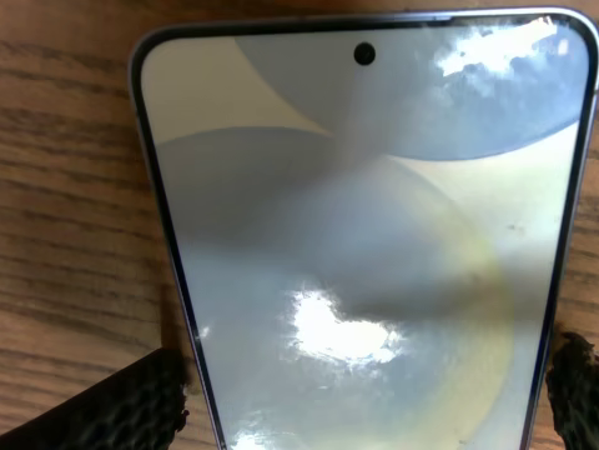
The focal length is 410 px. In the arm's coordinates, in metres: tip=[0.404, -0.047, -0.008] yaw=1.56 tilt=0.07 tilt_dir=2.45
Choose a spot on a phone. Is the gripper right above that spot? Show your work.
Phone: at (367, 388)
Going straight down, the gripper lands at: (351, 369)
Error right in the image: about 0.004 m
Error up in the image: about -0.004 m
Image right, in the arm's axes = (cos(yaw), sin(yaw)) = (cos(1.56), sin(1.56)) = (0.011, 1.000)
Image up, in the arm's axes = (-sin(yaw), cos(yaw)) = (-1.000, 0.011)
Move = error right * image right + error up * image up = 0.004 * (0.011, 1.000) + (-0.004) * (-1.000, 0.011) = (0.004, 0.004) m
Goal = tip + move = (0.404, -0.047) + (0.004, 0.004) = (0.408, -0.043) m
Distance to move = sqrt(0.004^2 + 0.004^2) = 0.006 m
Lined up (within 0.02 m)? 0.006 < 0.02, so yes
